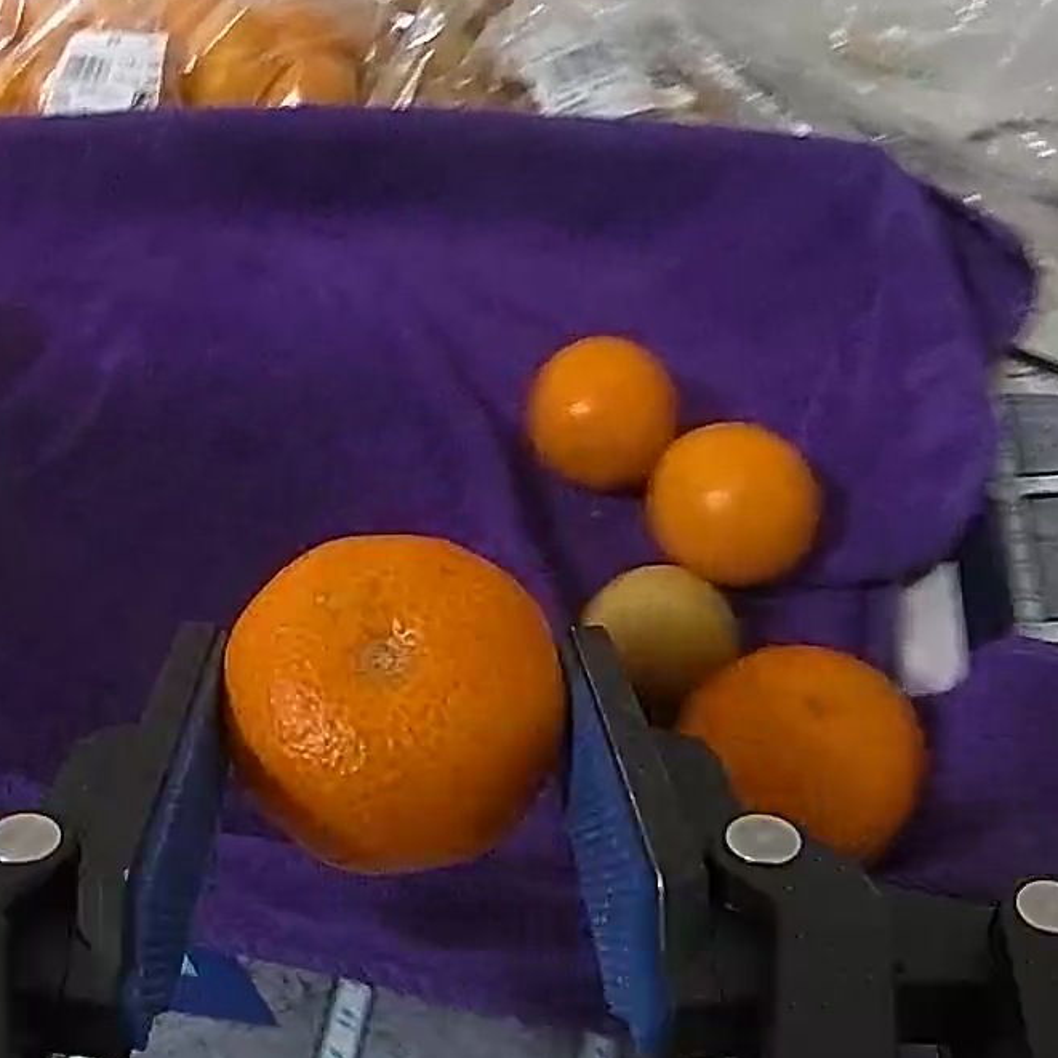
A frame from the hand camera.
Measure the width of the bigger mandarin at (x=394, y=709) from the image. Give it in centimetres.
3.7
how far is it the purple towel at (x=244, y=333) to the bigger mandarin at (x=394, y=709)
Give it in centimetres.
17.5
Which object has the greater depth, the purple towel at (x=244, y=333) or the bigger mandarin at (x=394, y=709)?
purple towel
